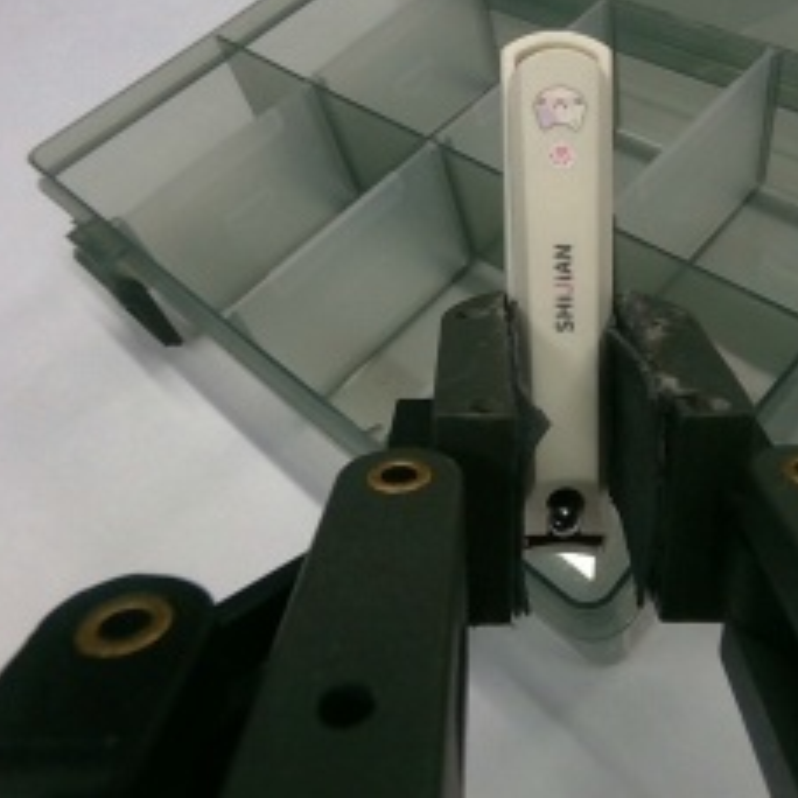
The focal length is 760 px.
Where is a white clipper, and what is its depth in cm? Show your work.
Pixel: (554, 61)
Edges: (556, 33), (556, 537)
Apparent size = 537 - 33 = 504 px
Real size ~ 6.2 cm
Distance from the camera = focal length * real size / apparent size = 760 * 6.2 / 504 = 9.3 cm
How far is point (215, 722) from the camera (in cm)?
5.8
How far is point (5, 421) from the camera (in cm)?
20.7
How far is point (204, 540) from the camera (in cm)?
17.4
